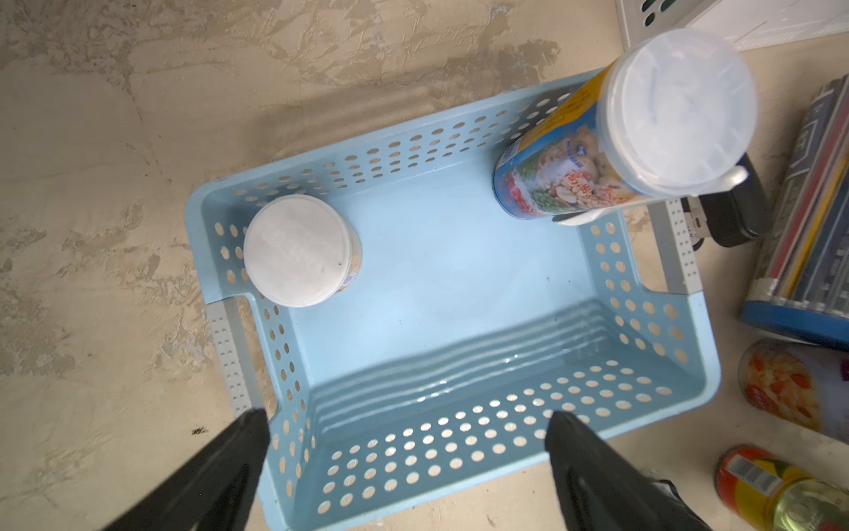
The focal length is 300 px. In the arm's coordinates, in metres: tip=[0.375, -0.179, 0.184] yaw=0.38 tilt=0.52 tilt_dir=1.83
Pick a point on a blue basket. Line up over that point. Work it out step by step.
Blue basket: pixel (496, 319)
Spot straight below the gripper: (402, 330)
Error right in the image ≈ 0.084 m
Error up in the image ≈ 0.007 m
Image right, in the arm's axes = (cos(yaw), sin(yaw)) = (cos(0.38), sin(0.38)) = (0.929, 0.371)
Image up, in the arm's axes = (-sin(yaw), cos(yaw)) = (-0.371, 0.929)
Move = error right × image right + error up × image up = 0.084 × (0.929, 0.371) + 0.007 × (-0.371, 0.929) = (0.075, 0.038) m
New position = tip + move = (0.375, -0.179) + (0.075, 0.038) = (0.450, -0.141) m
Length of the move = √(0.075² + 0.038²) = 0.084 m
Lined up to begin with (within 0.02 m)? 0.084 ≥ 0.02, so no
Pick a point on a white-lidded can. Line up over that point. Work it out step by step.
White-lidded can: pixel (302, 242)
Spot straight below the gripper: (402, 330)
Error right in the image ≈ -0.061 m
Error up in the image ≈ 0.064 m
Image right, in the arm's axes = (cos(yaw), sin(yaw)) = (cos(0.38), sin(0.38)) = (0.929, 0.371)
Image up, in the arm's axes = (-sin(yaw), cos(yaw)) = (-0.371, 0.929)
Move = error right × image right + error up × image up = -0.061 × (0.929, 0.371) + 0.064 × (-0.371, 0.929) = (-0.080, 0.037) m
New position = tip + move = (0.375, -0.179) + (-0.080, 0.037) = (0.295, -0.142) m
Length of the move = √((-0.080)² + 0.037²) = 0.088 m
Lined up to begin with (within 0.02 m)? 0.088 ≥ 0.02, so no
